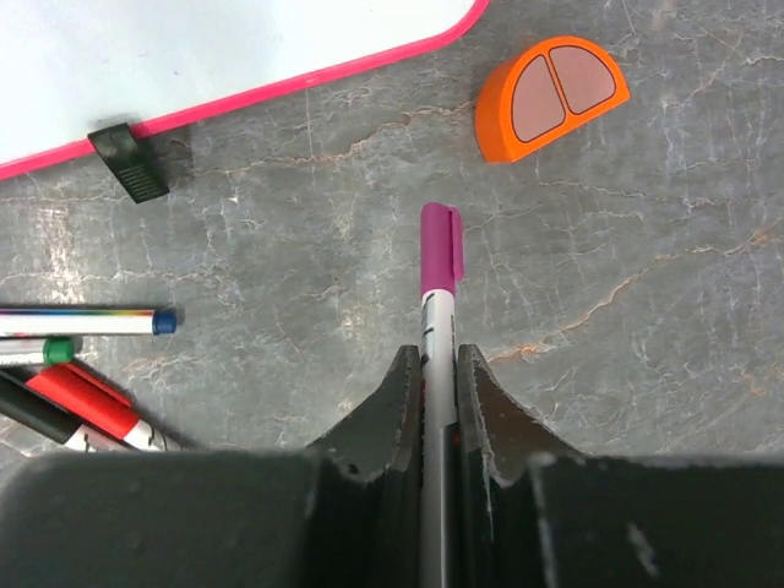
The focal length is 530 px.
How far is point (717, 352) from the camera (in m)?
0.325
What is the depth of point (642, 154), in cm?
27.8
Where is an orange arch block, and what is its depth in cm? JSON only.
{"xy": [556, 86], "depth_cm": 22.3}
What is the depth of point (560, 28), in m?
0.250
